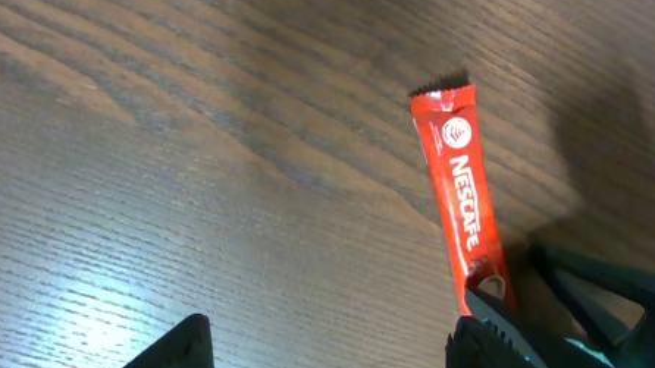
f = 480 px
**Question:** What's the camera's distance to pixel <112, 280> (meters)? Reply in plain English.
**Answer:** Looking through the camera, pixel <112, 280> is about 0.216m away.

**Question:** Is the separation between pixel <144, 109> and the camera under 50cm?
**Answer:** Yes.

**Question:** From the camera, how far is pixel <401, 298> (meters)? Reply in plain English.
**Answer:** In this image, the depth of pixel <401, 298> is roughly 0.248m.

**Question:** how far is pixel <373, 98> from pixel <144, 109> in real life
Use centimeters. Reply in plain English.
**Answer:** Pixel <144, 109> and pixel <373, 98> are 10.8cm apart.

